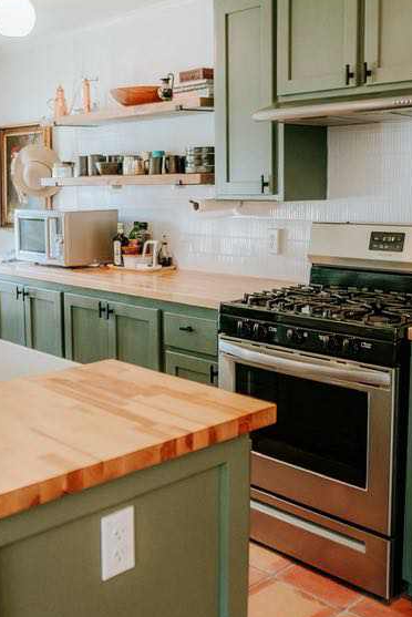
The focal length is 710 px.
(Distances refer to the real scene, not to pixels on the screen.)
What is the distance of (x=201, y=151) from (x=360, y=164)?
869 millimetres

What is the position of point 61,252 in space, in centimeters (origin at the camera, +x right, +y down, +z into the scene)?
(-85, -34, 416)

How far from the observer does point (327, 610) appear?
257 cm

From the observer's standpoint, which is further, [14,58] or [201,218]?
[14,58]

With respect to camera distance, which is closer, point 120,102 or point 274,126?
point 274,126

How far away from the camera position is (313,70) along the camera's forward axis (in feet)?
9.80

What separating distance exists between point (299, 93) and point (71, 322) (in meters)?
1.78

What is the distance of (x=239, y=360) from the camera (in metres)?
2.93

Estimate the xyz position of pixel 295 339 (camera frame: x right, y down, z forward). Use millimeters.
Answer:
(335, 112, 2713)

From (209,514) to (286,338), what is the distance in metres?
1.29

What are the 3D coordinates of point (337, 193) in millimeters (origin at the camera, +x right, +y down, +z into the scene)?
(623, -554, 3384)

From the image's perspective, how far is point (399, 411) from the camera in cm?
248

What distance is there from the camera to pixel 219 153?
3.46 meters

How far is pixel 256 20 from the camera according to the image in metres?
3.20

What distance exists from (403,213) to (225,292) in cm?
87

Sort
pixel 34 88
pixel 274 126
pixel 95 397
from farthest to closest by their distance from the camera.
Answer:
pixel 34 88
pixel 274 126
pixel 95 397

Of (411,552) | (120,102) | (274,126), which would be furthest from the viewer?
(120,102)

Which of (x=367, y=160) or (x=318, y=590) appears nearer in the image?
(x=318, y=590)

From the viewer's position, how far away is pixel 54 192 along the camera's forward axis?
483 centimetres

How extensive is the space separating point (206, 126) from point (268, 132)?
83 centimetres

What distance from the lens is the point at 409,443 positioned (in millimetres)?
2497

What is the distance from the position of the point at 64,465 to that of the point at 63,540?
0.46 ft

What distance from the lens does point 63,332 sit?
400 centimetres
